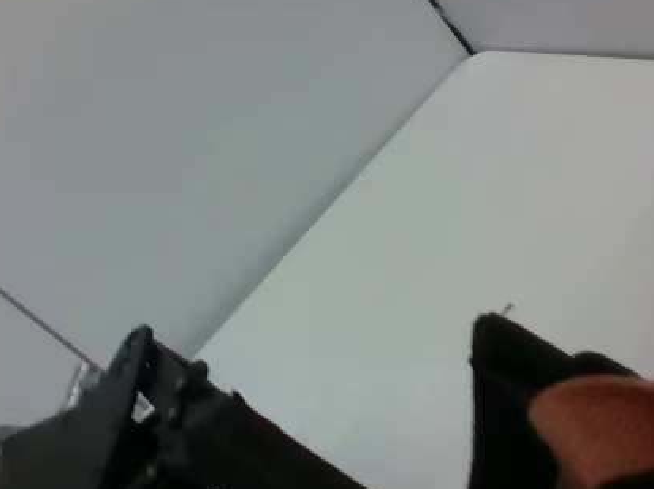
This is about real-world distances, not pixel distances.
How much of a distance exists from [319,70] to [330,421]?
321mm

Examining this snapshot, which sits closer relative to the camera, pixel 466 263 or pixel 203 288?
pixel 466 263

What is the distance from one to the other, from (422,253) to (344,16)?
24.1 centimetres

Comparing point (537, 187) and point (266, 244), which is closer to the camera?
point (537, 187)

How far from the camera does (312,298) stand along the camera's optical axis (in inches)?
27.73

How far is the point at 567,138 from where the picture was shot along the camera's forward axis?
0.634 metres

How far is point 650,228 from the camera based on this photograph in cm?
52.5

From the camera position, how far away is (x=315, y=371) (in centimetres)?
63.5

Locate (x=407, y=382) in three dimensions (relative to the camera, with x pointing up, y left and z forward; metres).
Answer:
(-0.081, -0.047, 0.566)

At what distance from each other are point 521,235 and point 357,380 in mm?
135

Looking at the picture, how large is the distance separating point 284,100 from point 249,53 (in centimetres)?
4.9

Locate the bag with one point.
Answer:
[512,416]

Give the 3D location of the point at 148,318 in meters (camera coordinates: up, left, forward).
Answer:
(-0.060, 0.145, 0.769)

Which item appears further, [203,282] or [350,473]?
[203,282]

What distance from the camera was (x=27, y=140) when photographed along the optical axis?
695 mm

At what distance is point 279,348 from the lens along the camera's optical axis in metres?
0.684

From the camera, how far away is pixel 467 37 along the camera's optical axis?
81.5cm

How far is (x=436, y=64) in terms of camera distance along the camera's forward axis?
0.832m
